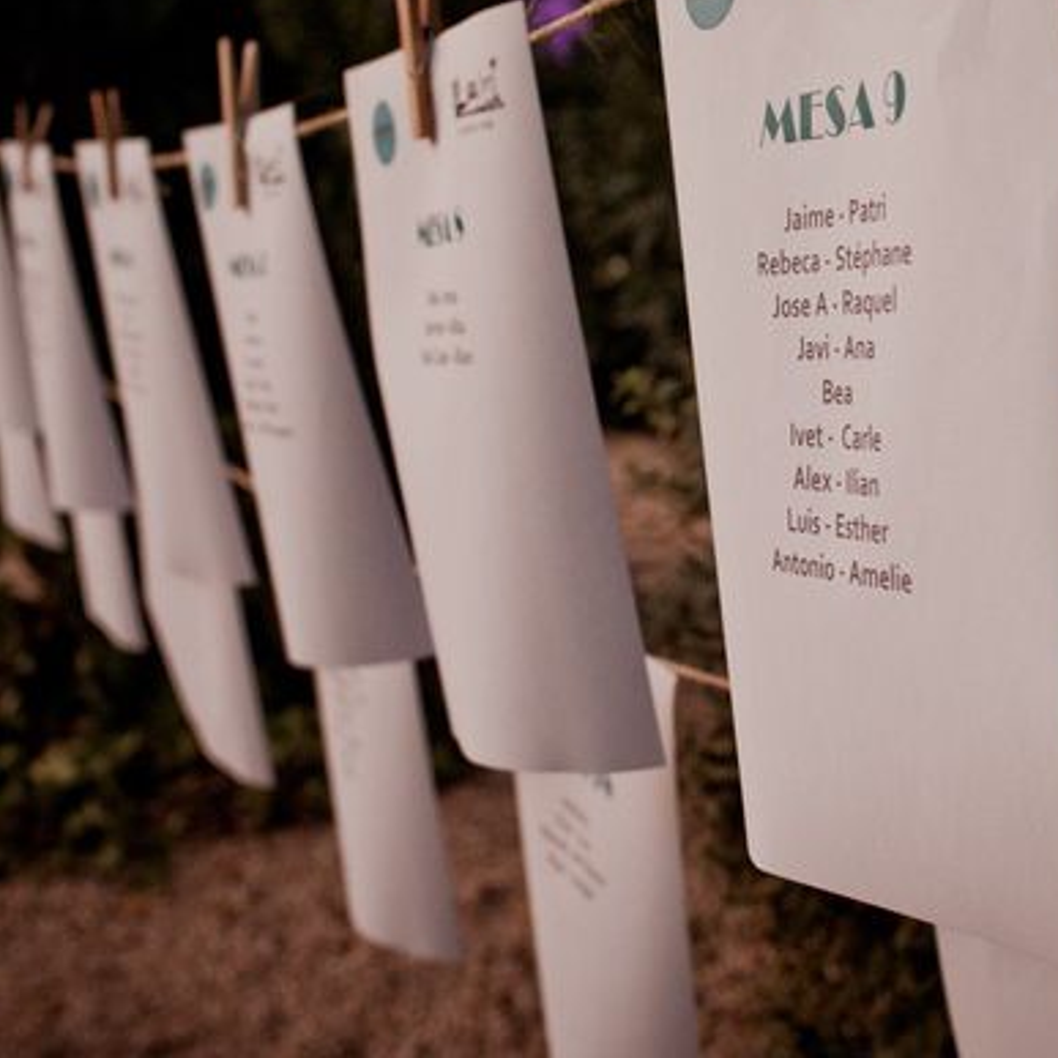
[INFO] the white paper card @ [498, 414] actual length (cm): 28.9
